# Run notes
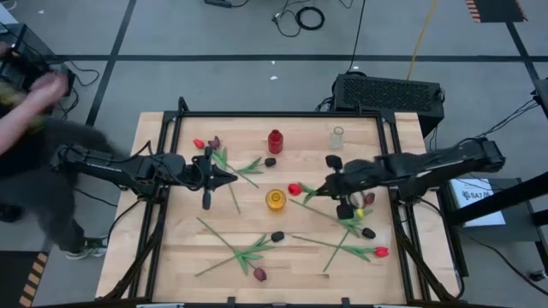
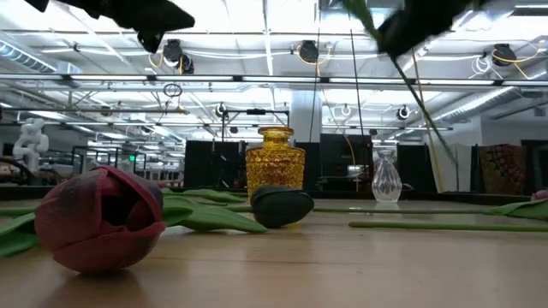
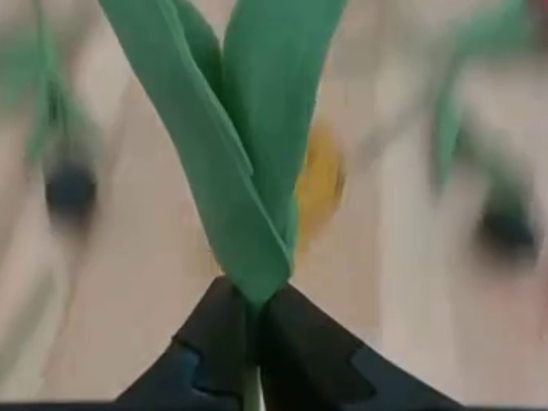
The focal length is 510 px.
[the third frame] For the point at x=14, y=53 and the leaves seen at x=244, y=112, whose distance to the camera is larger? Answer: The point at x=14, y=53 is the more distant one.
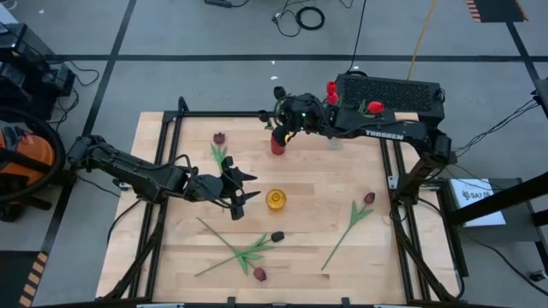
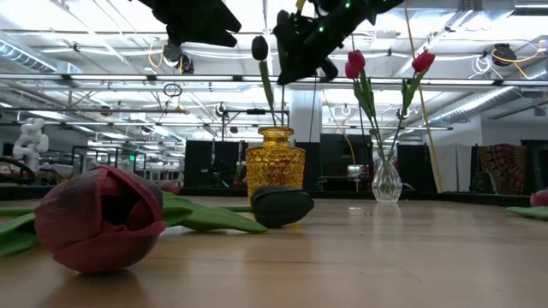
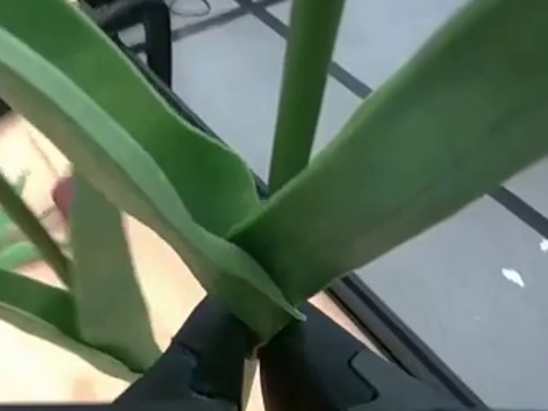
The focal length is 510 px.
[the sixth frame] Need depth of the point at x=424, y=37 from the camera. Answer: About 2179 mm from the camera.
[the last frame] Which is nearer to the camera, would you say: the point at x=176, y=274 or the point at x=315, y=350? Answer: The point at x=315, y=350 is in front.
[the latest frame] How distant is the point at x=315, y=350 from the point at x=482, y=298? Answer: They're about 1481 mm apart.
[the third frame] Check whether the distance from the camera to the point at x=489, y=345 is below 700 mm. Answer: Yep
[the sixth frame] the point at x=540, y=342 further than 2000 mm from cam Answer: Nope
